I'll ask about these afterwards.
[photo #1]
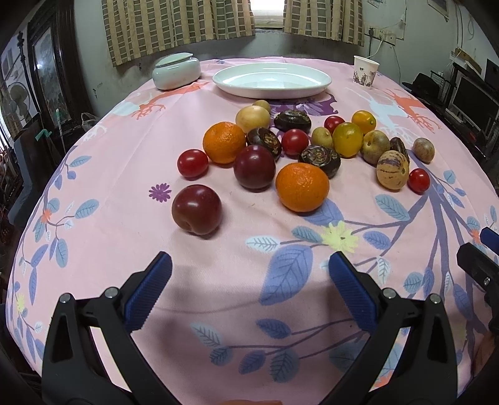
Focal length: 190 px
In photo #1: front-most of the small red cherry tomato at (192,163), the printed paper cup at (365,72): small red cherry tomato
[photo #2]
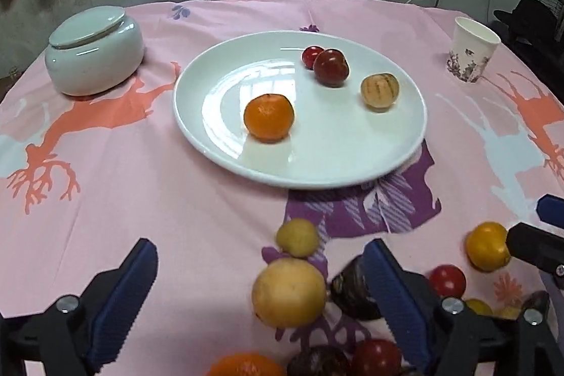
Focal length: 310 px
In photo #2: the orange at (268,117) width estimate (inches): 1.8
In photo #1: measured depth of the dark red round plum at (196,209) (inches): 5.2
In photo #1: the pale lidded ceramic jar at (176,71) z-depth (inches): 15.1
